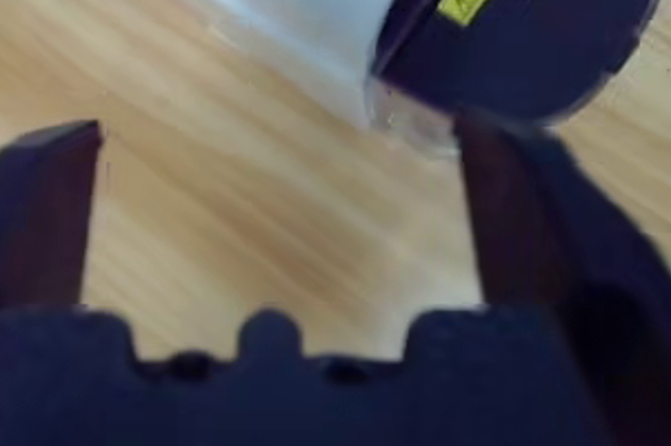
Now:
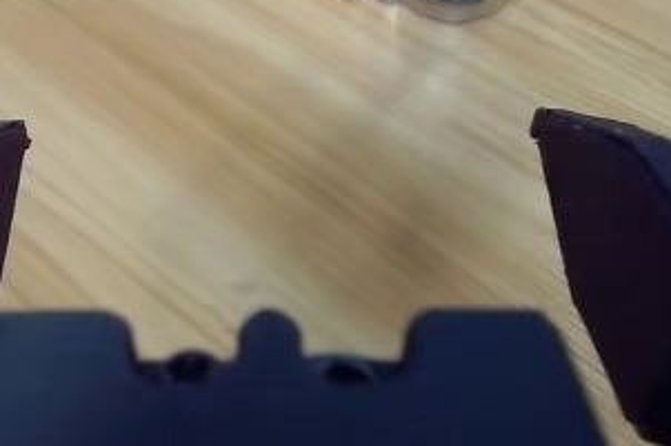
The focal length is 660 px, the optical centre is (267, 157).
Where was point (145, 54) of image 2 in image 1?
[190, 177]
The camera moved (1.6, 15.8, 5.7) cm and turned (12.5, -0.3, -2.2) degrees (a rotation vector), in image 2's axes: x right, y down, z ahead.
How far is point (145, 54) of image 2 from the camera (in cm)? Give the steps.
Match in image 1: (190, 177)
Lens distortion: small
Corrected for the turn = (190, 177) rotated by (-12.5, 0.3, 2.2) degrees = (188, 321)
Shift in y = 321 − 54 = 267 px
Pixels from centre = 321 − 157 = 164 px
Depth = (focal length × move down − pixels from centre × move ahead) ÷ shift = (660 × 15.8 − 164 × 5.7) ÷ 267 = (10428 − 934.8) ÷ 267 = 9493.2 ÷ 267 = 35.6 cm
